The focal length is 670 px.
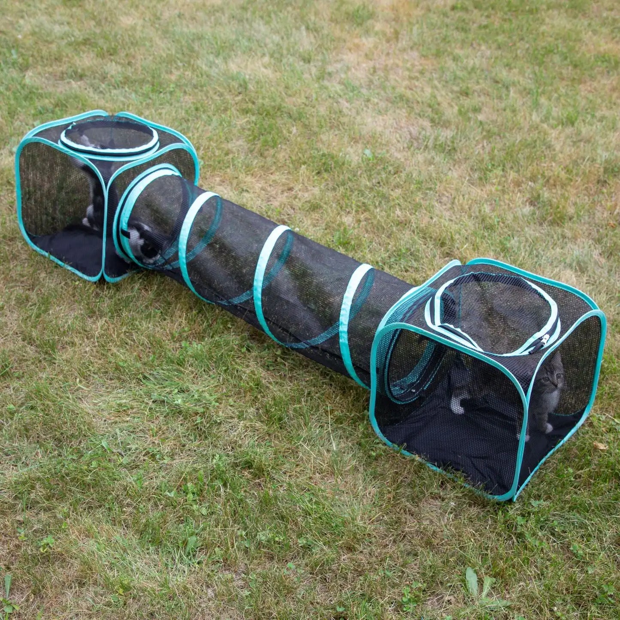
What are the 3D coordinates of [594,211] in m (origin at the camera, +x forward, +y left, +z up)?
(4.38, -1.86, 0.64)

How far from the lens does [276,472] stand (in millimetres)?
2770

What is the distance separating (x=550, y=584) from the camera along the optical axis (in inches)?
94.7

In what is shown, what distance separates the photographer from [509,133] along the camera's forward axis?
16.6 feet

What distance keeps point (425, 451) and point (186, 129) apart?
10.8 feet

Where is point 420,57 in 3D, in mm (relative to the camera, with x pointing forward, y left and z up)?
(6203, -1030, 2351)

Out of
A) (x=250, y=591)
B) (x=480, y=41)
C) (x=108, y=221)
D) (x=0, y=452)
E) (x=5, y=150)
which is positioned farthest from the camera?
(x=480, y=41)

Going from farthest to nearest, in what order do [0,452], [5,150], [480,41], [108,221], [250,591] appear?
[480,41], [5,150], [108,221], [0,452], [250,591]

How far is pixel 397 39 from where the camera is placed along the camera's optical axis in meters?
6.50

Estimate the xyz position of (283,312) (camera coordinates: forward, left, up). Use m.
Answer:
(3.09, 0.12, -0.01)

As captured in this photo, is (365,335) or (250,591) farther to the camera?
(365,335)

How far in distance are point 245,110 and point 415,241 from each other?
6.71 feet

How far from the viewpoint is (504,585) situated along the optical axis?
2426 millimetres

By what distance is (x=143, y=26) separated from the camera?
648cm

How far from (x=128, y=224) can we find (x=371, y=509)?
1.85 meters

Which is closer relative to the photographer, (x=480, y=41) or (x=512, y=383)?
(x=512, y=383)

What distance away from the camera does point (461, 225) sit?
4.22 metres

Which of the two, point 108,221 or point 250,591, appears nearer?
point 250,591

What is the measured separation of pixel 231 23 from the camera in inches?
263

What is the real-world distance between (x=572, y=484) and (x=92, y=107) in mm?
4410

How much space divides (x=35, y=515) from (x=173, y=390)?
2.62 feet

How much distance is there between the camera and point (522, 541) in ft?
8.37

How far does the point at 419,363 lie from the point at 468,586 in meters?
0.86
